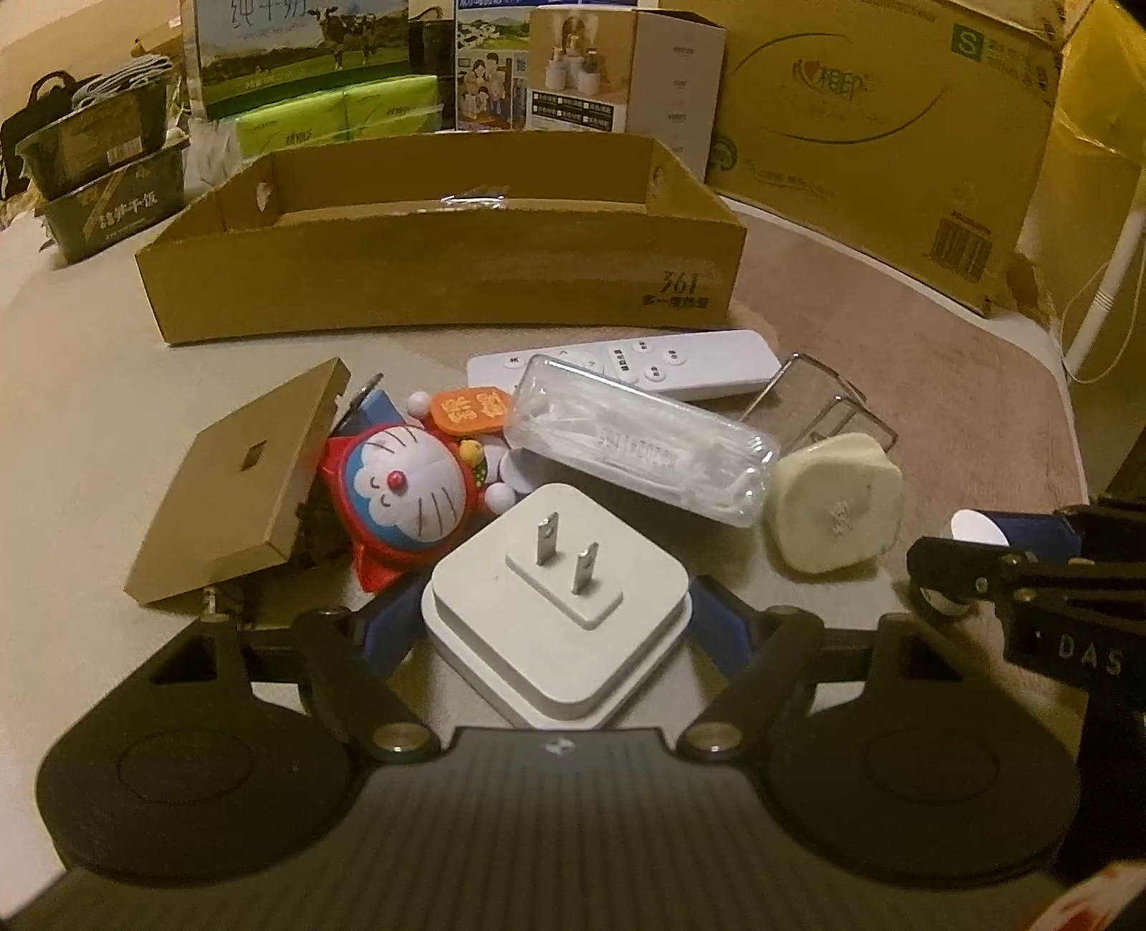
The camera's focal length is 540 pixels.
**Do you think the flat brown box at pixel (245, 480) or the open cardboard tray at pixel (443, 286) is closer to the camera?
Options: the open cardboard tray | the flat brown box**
the flat brown box

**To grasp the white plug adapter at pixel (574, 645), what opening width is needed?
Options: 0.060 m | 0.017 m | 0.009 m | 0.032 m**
0.060 m

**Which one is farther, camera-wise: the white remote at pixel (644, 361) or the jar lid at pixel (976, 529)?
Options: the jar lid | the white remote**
the white remote

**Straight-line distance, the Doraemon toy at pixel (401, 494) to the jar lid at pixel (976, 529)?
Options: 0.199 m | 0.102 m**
0.199 m

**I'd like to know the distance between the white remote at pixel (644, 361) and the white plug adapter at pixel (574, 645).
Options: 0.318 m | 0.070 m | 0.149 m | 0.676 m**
0.149 m

